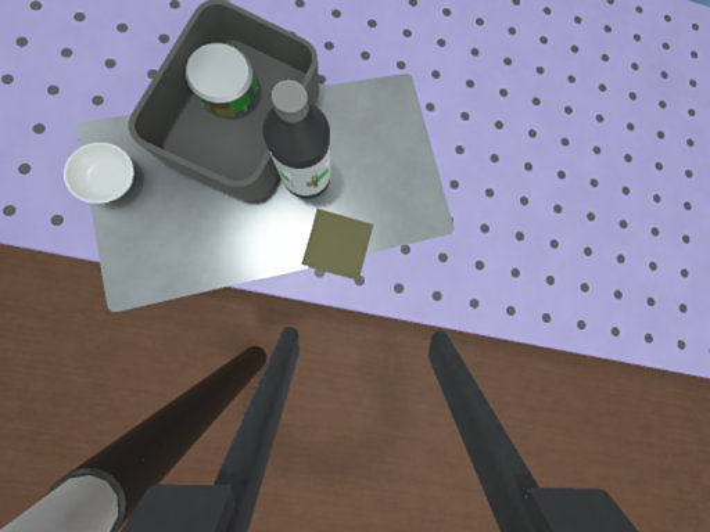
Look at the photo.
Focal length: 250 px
What is the true 3D distance from the bowl seen at [99, 172] to the point at [641, 478] in cm?
Answer: about 193.9 centimeters
Using depth, how far is the bin seen at [211, 132] from the bottle seen at [298, 140] in cm?
Answer: about 20.0 centimeters
At what distance from the camera does the bottle seen at [298, 140] appear in cm?
Answer: about 24.3 centimeters
